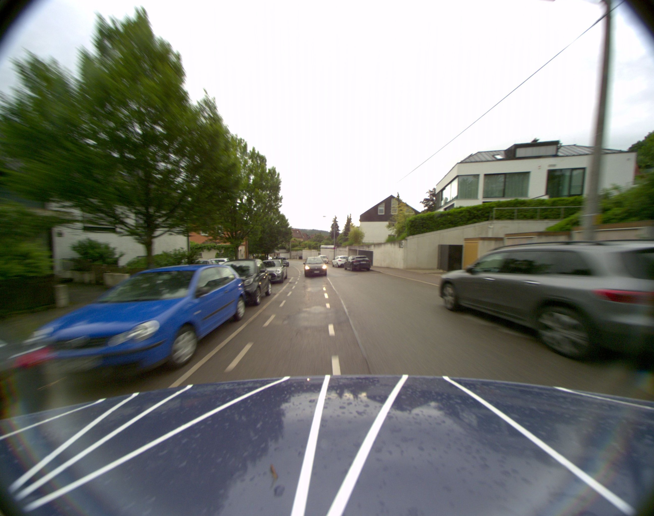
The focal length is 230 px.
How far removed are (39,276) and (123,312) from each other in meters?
6.65

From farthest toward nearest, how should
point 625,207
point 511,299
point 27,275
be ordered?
1. point 625,207
2. point 27,275
3. point 511,299

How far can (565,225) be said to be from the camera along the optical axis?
47.6 ft

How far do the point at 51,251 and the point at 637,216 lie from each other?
91.3 ft

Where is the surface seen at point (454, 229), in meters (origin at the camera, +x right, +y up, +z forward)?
(10.55, 2.61, 19.20)

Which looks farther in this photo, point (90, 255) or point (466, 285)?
point (90, 255)

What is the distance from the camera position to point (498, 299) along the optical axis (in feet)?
14.3

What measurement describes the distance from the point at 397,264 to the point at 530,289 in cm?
1827

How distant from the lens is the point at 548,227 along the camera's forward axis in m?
17.2

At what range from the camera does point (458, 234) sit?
19199 millimetres

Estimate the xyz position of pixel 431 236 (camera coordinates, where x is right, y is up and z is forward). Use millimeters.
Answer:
(8860, 2094, 19675)

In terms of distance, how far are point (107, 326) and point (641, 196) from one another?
19901mm

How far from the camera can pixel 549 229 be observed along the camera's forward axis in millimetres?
15538

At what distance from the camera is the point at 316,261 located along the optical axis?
18.7m

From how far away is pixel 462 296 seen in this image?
214 inches

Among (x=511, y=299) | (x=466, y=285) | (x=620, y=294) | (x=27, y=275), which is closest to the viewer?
(x=620, y=294)

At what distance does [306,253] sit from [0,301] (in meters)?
61.0

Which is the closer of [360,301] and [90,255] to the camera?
[360,301]

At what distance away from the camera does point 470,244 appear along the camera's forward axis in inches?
598

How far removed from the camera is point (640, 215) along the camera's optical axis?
1140 cm

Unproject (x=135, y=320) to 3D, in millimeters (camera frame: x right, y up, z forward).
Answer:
(-2628, -821, 3137)

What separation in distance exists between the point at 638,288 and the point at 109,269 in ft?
48.6

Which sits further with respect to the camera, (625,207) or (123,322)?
(625,207)
